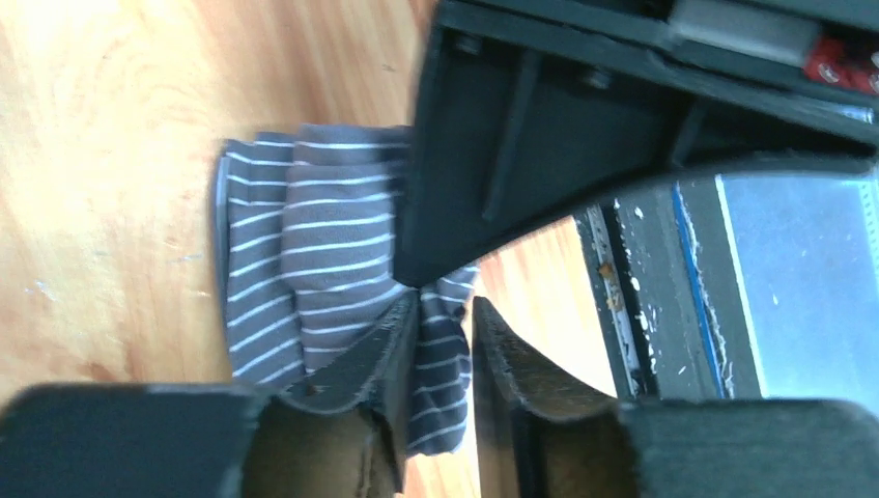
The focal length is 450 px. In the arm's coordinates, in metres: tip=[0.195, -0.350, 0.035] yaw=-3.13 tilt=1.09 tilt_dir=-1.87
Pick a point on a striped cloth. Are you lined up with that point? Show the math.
Striped cloth: pixel (315, 181)
Where the gripper would land if it went straight down: (443, 305)
Offset right in the picture ~ -0.045 m
Offset up in the picture ~ 0.036 m
Picture right, in the arm's axes = (cos(yaw), sin(yaw)) = (cos(-3.13), sin(-3.13)) = (-1.000, -0.012)
Picture up, in the arm's axes = (-sin(yaw), cos(yaw)) = (0.012, -1.000)
Move = offset right * picture right + offset up * picture up = -0.045 * (-1.000, -0.012) + 0.036 * (0.012, -1.000) = (0.045, -0.035) m
Goal = tip + move = (0.195, -0.350) + (0.045, -0.035) = (0.240, -0.385) m
Distance to move = sqrt(0.045**2 + (-0.035)**2) = 0.057 m
Lined up (within 0.02 m)? 0.057 >= 0.02, so no
